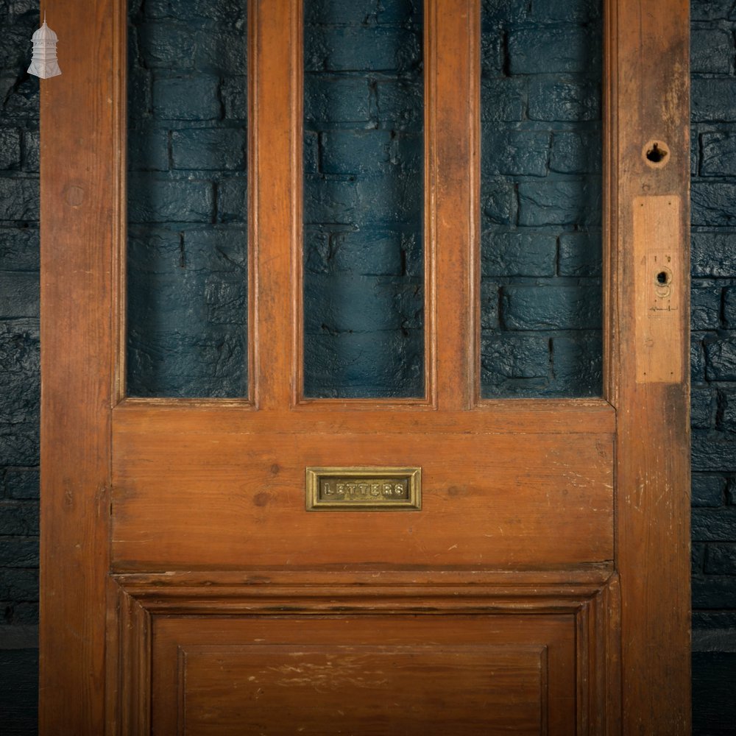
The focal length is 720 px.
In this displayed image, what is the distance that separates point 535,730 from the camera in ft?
3.53

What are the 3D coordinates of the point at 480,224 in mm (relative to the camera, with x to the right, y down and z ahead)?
(169, -216, 1083)

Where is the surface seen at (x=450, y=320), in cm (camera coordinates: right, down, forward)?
(12, -7, 107)

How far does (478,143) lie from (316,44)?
0.31 meters

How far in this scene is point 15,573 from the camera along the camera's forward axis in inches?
55.6

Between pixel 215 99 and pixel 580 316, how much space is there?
2.21 feet

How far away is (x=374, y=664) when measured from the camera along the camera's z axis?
3.52 feet

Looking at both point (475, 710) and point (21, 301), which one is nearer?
point (475, 710)

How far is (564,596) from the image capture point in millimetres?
1074

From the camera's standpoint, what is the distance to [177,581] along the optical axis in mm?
1063

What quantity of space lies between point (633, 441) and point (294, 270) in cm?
57

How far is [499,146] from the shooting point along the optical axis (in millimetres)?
1159

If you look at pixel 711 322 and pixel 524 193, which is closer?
pixel 524 193

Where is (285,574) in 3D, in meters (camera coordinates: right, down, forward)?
(-0.12, 0.31, 1.07)

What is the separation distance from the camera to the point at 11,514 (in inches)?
55.6

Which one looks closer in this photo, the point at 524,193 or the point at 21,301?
the point at 524,193

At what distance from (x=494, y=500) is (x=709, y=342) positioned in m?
0.65

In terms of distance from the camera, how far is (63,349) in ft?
3.49

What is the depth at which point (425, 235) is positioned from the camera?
108 centimetres

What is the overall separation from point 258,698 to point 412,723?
0.23 meters

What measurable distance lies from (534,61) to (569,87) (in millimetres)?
69
